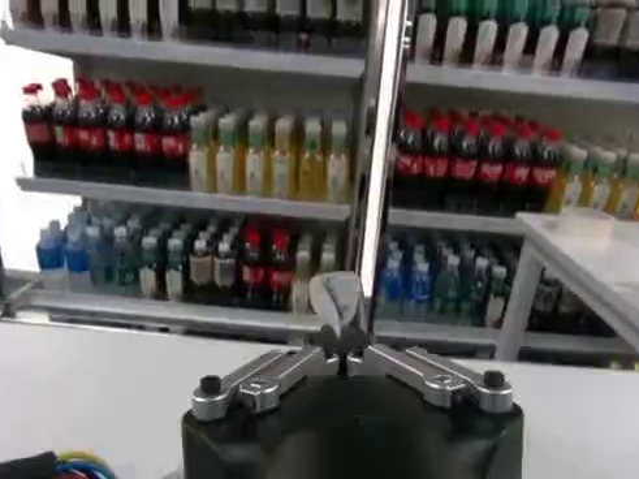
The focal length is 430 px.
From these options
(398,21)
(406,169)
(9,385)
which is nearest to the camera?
(9,385)

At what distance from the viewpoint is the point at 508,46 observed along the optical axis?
3.423ft

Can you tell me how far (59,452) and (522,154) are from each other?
1134 mm

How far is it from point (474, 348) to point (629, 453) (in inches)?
35.32

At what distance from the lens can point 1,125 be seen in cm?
179.1

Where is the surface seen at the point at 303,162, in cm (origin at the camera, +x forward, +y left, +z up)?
(112.8, 4.0, 20.1)

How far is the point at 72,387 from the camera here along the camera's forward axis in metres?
0.35

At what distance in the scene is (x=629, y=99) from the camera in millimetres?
1074

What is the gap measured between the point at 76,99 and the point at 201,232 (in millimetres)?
470

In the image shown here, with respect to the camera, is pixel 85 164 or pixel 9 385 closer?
pixel 9 385

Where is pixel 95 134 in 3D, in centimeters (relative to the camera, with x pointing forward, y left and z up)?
(111.9, 57.6, 26.9)

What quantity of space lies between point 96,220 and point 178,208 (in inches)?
9.59

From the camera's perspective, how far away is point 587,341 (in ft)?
4.02

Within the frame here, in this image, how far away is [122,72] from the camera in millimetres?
1378

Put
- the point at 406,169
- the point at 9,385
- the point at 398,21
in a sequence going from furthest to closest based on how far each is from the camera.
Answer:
the point at 406,169, the point at 398,21, the point at 9,385

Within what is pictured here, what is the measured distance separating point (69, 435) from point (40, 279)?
3.740 feet

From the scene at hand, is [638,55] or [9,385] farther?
[638,55]

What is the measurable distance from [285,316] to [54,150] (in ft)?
2.50

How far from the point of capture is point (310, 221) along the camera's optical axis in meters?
1.38

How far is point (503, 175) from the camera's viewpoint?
1117 mm

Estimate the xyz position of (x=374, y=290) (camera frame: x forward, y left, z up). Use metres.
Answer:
(1.148, -0.147, -0.137)

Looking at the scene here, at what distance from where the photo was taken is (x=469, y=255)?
1221 millimetres
